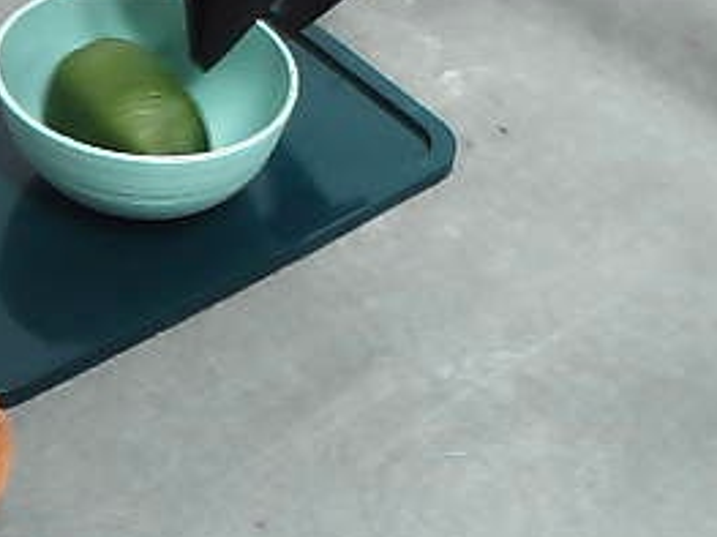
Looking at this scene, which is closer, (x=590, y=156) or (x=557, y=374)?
(x=557, y=374)

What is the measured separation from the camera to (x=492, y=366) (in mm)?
494

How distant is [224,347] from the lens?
48.0 centimetres

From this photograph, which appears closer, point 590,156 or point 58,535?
point 58,535

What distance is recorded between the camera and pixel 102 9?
1.773 ft

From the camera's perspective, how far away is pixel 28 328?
1.536 ft

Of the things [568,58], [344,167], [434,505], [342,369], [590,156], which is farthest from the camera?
[568,58]

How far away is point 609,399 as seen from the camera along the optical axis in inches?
19.33

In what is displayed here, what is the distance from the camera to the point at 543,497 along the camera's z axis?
45.1cm

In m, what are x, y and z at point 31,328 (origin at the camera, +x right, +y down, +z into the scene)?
(-0.122, 0.023, 0.468)

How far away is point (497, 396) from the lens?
0.483 m

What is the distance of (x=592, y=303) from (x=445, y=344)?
2.92 inches

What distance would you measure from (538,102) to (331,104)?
11.1 centimetres

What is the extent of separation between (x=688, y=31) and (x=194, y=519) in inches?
17.01

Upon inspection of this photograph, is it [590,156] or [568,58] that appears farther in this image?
[568,58]

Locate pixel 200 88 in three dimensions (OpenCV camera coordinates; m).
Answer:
(-0.070, -0.080, 0.554)

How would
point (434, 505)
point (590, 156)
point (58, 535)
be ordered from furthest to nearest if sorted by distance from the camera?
point (590, 156) → point (434, 505) → point (58, 535)

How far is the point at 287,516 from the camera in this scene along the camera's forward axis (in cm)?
42.9

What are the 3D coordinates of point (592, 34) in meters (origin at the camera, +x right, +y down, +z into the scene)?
(0.131, -0.131, 0.686)

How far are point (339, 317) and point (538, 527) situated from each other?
11.8cm

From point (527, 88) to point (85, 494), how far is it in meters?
0.327

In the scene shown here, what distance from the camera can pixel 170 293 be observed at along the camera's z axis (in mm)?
493

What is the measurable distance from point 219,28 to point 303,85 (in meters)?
0.095
